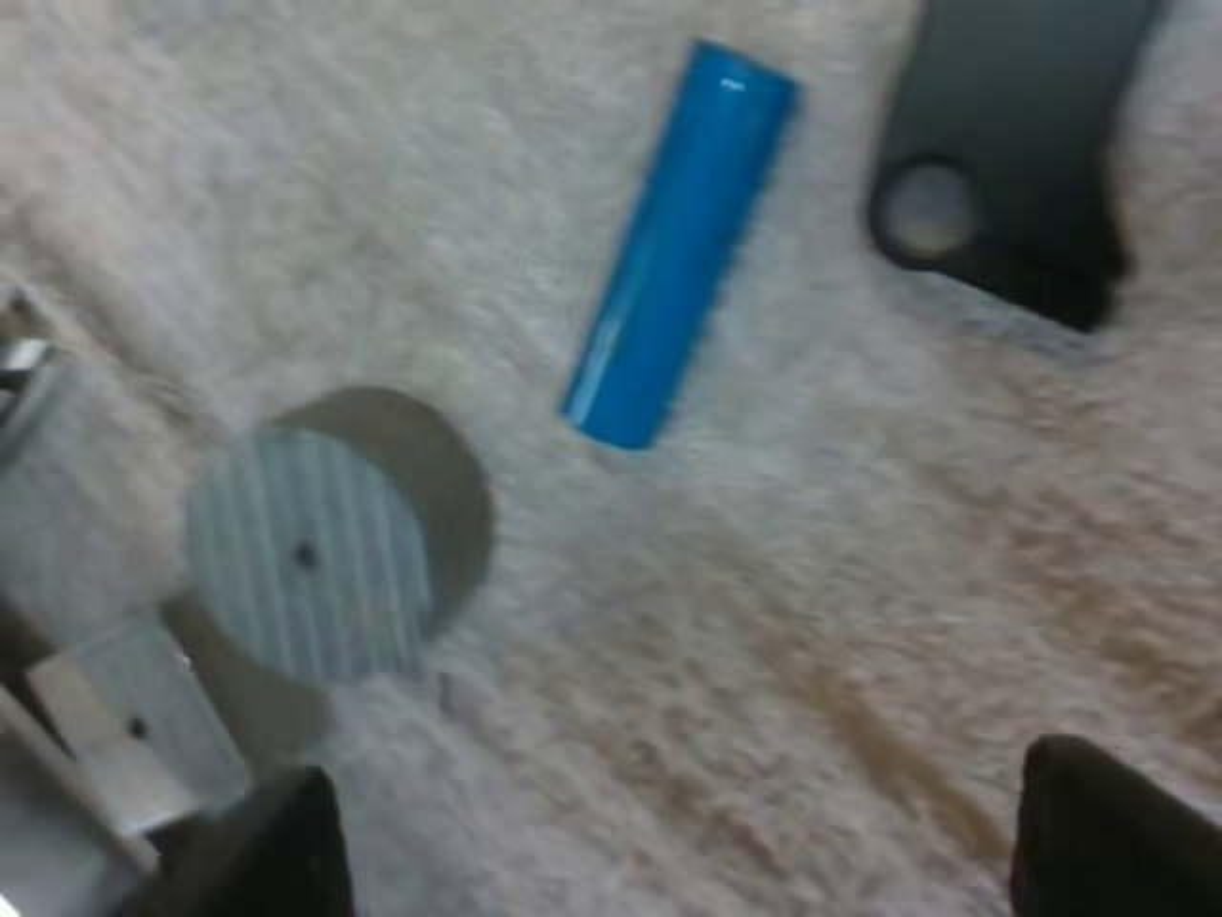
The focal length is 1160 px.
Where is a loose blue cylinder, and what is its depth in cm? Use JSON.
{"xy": [678, 245], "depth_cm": 18.4}
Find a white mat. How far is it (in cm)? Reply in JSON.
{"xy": [860, 554], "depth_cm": 20.4}
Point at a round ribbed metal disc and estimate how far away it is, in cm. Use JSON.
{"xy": [314, 554], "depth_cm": 20.6}
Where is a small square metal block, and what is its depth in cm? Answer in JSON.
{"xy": [125, 719], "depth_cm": 23.0}
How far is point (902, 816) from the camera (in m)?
0.215
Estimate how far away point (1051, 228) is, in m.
0.169
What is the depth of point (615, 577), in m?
0.220
